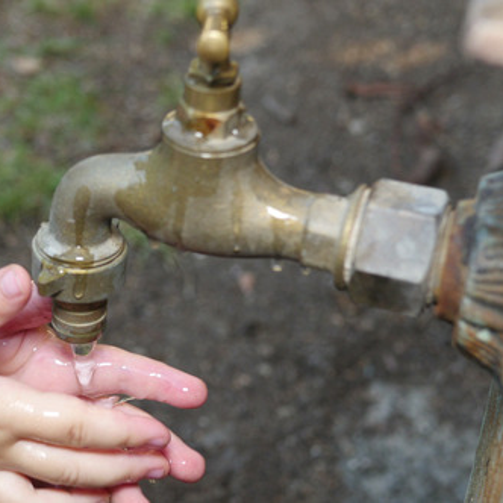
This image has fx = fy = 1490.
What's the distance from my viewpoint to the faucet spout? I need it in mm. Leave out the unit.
417

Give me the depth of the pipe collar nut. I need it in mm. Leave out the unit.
388

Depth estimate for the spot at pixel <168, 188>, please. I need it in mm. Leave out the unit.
417

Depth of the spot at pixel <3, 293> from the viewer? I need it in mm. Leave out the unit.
427

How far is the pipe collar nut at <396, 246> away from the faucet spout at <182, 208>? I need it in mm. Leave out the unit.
63

